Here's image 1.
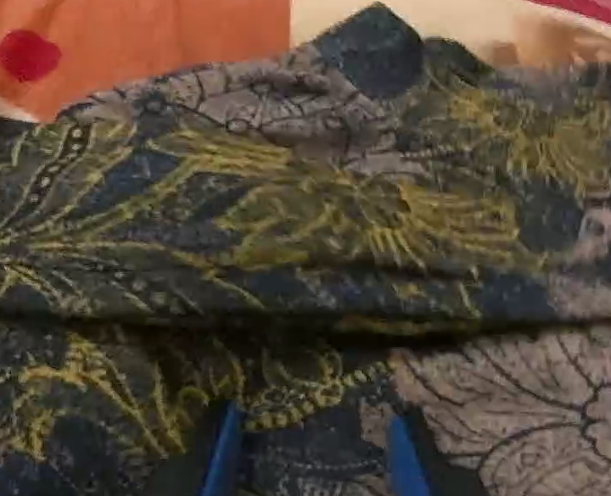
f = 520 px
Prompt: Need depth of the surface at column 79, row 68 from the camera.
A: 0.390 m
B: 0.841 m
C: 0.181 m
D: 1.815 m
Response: C

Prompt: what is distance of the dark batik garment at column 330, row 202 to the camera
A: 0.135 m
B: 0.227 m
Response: A

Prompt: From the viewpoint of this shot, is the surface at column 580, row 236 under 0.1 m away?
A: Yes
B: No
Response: B

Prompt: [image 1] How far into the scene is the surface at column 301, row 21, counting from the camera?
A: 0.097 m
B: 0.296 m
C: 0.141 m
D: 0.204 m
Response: D

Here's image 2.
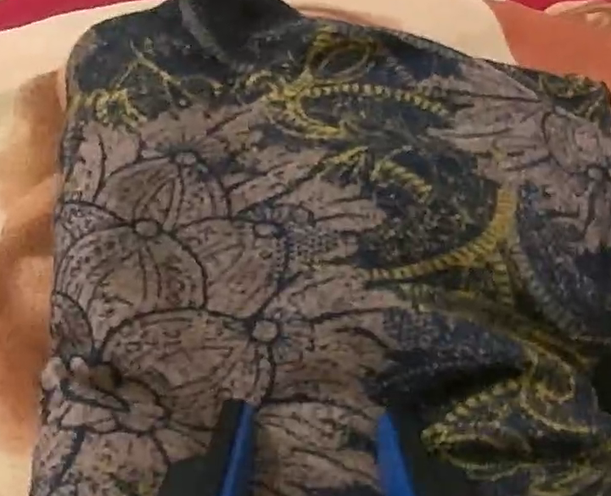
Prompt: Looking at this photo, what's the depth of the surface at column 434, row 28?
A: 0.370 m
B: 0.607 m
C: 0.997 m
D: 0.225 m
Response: D

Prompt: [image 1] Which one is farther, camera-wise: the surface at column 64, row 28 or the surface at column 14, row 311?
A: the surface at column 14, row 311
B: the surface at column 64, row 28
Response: B

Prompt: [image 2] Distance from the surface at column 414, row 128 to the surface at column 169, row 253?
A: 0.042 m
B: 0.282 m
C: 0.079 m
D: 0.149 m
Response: C

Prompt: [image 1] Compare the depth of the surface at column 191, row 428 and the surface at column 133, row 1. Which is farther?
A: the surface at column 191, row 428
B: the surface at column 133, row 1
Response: B

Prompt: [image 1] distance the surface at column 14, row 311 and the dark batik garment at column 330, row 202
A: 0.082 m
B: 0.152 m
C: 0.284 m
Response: A

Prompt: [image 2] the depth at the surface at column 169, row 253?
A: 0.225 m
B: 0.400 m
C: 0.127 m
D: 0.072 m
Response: C

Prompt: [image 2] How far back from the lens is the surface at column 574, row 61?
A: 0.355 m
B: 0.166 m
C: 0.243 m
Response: C

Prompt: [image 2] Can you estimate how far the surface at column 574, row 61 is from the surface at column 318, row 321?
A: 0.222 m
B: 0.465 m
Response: A

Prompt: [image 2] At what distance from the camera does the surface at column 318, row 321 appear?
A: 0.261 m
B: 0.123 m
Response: B

